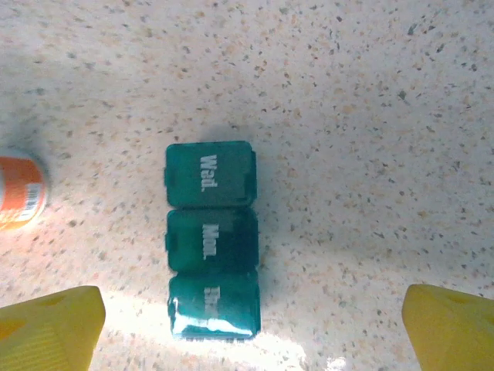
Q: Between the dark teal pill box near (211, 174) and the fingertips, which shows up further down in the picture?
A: The fingertips
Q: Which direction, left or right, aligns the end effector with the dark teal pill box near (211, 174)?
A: Left
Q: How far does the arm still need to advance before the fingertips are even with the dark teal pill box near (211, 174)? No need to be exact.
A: 0.05 m
